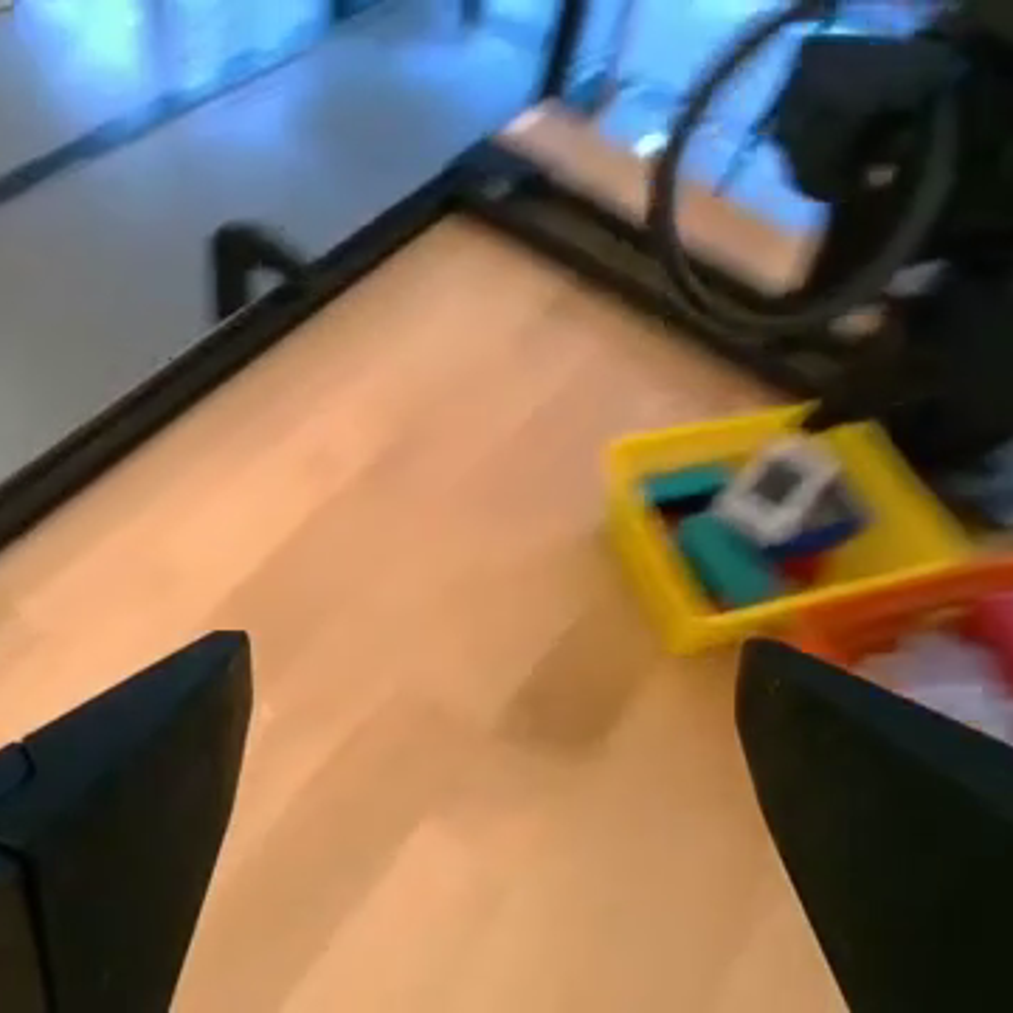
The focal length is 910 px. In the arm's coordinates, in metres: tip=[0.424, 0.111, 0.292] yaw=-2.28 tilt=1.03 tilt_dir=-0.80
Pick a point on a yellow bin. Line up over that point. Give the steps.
Yellow bin: pixel (913, 544)
Where the gripper would land: below the picture
Error right in the picture ≈ 0.289 m
Error up in the picture ≈ 0.227 m
Picture right, in the arm's axes = (cos(yaw), sin(yaw)) = (cos(-2.28), sin(-2.28)) = (-0.651, -0.759)
Picture up, in the arm's axes = (-sin(yaw), cos(yaw)) = (0.759, -0.651)
Move = error right · picture right + error up · picture up = 0.289 · (-0.651, -0.759) + 0.227 · (0.759, -0.651) = (-0.016, -0.367) m
Goal = tip + move = (0.424, 0.111) + (-0.016, -0.367) = (0.408, -0.256) m
Length of the move = √((-0.016)² + (-0.367)²) = 0.367 m
Lined up before moving (within 0.02 m)? 0.367 ≥ 0.02, so no
